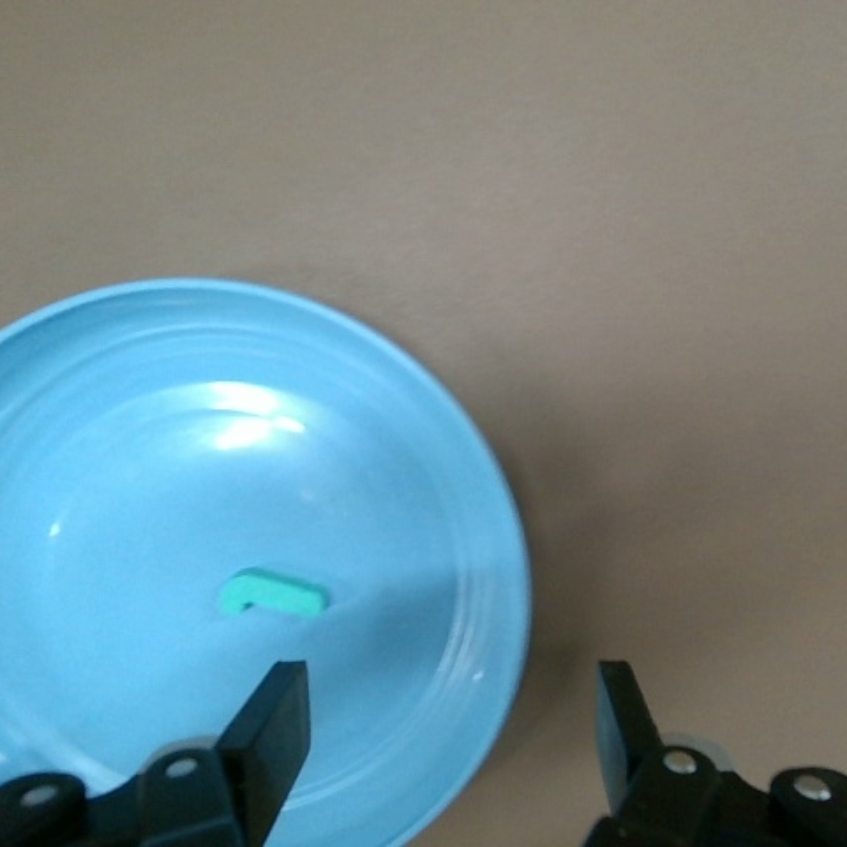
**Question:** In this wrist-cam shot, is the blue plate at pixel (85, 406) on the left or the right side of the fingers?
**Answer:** Left.

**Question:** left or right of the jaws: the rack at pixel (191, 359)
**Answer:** Rack not found.

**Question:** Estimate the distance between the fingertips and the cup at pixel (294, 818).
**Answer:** Can't see any cup.

